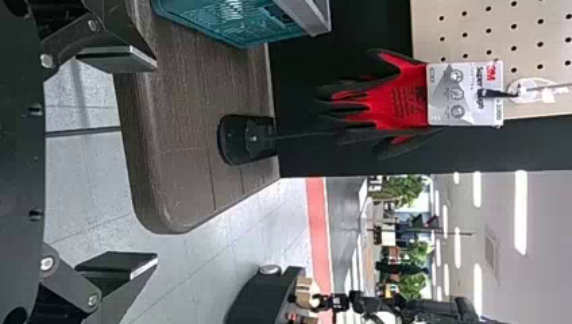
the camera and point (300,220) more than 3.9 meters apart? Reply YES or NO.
NO

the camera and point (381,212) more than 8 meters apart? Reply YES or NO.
NO

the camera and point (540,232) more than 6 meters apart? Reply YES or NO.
NO

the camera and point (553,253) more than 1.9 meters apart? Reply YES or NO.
YES

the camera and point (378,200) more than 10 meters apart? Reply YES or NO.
NO

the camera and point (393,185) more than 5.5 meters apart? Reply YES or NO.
NO

